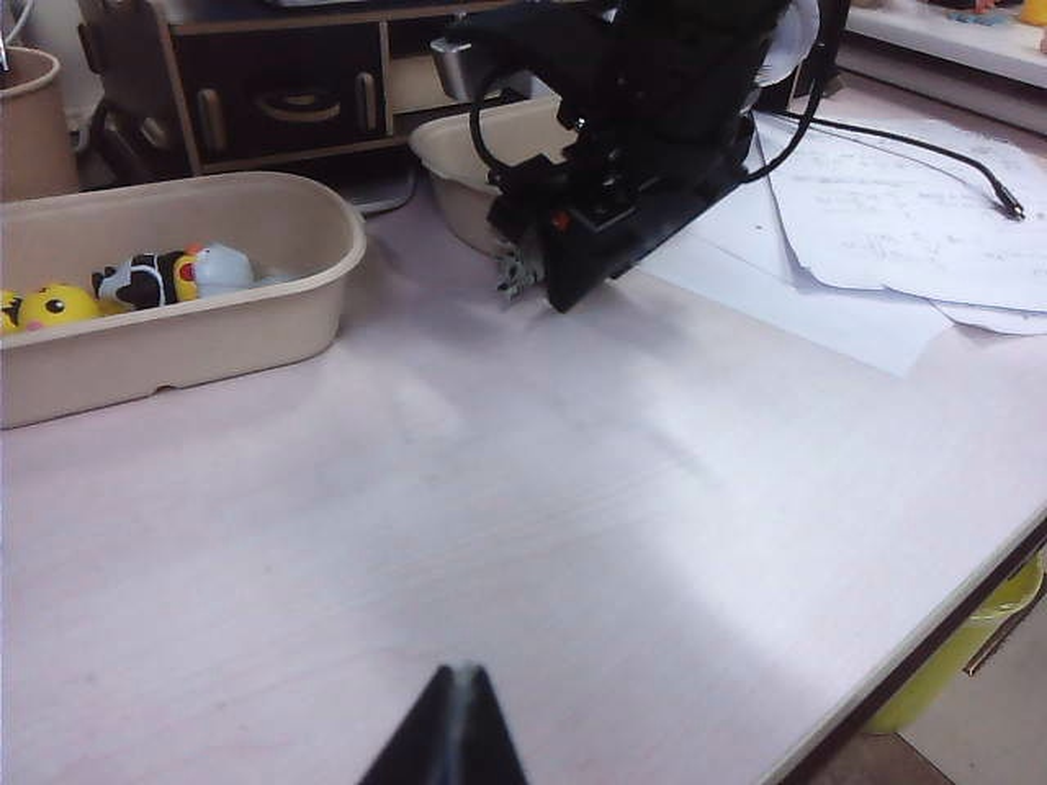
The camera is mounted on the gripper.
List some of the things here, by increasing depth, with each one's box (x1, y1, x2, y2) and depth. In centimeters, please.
- yellow toy chick: [18, 283, 103, 330], 29.9 cm
- yellow toy chick: [0, 289, 21, 335], 30.3 cm
- beige plastic bin: [0, 47, 80, 201], 33.0 cm
- beige plastic bin: [0, 172, 366, 428], 36.2 cm
- white paper sheet: [641, 180, 952, 376], 42.9 cm
- white paper sheet: [759, 116, 1047, 311], 47.7 cm
- yellow-green bucket: [864, 553, 1045, 734], 80.1 cm

